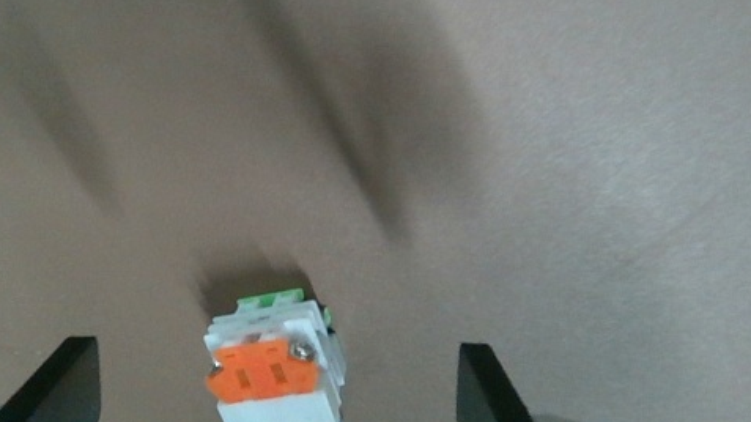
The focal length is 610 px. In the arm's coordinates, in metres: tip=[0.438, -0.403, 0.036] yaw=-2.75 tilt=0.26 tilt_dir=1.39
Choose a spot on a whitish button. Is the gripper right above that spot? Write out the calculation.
Whitish button: pixel (274, 386)
Spot straight below the gripper: (296, 323)
Offset right in the image ≈ -0.006 m
Offset up in the image ≈ -0.018 m
Image right, in the arm's axes = (cos(yaw), sin(yaw)) = (cos(-2.75), sin(-2.75)) = (-0.924, -0.382)
Image up, in the arm's axes = (-sin(yaw), cos(yaw)) = (0.382, -0.924)
Move = offset right × image right + offset up × image up = -0.006 × (-0.924, -0.382) + (-0.018) × (0.382, -0.924) = (-0.001, 0.019) m
Target = tip + move = (0.438, -0.403) + (-0.001, 0.019) = (0.437, -0.384) m
Length of the move = √((-0.001)² + 0.019²) = 0.019 m
Lined up (within 0.02 m)? 0.019 < 0.02, so yes
